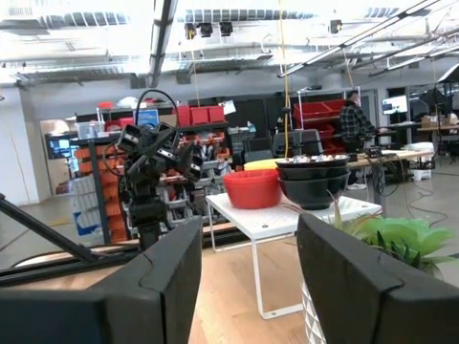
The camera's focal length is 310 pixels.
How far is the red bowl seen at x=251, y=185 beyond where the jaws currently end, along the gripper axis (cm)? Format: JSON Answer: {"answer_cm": 41.1}
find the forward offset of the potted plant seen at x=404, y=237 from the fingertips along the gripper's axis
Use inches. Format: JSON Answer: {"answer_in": 5.7}
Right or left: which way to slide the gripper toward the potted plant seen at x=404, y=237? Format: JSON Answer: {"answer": "right"}
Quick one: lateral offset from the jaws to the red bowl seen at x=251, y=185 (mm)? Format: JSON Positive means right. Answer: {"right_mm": 48}
